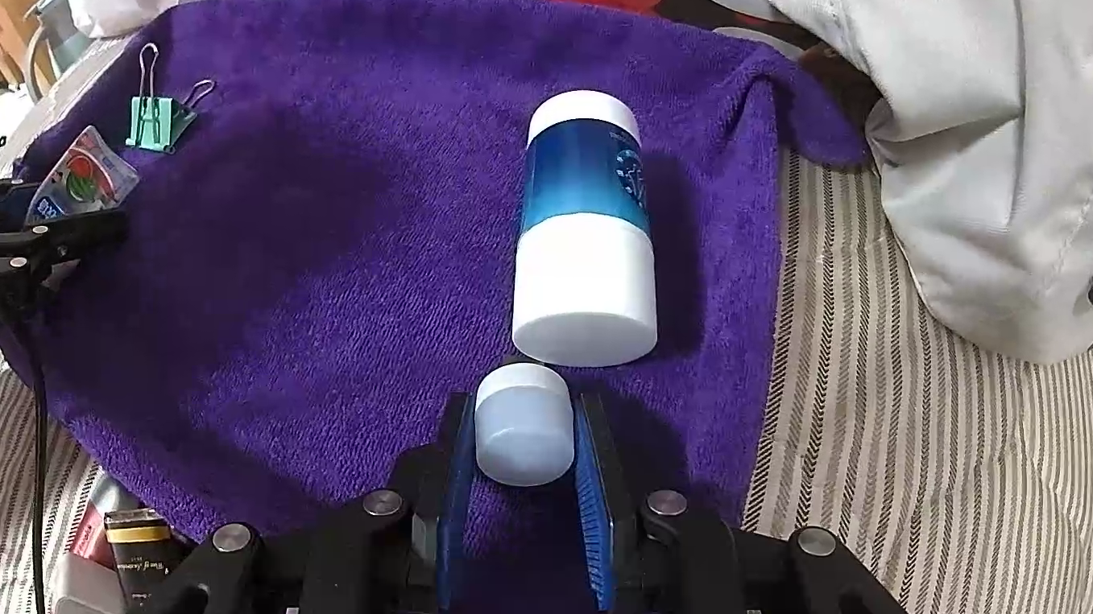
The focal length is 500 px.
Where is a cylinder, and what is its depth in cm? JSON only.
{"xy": [583, 266], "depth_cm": 11.0}
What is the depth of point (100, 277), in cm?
15.4
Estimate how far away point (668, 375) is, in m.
0.131
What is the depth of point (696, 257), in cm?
15.0
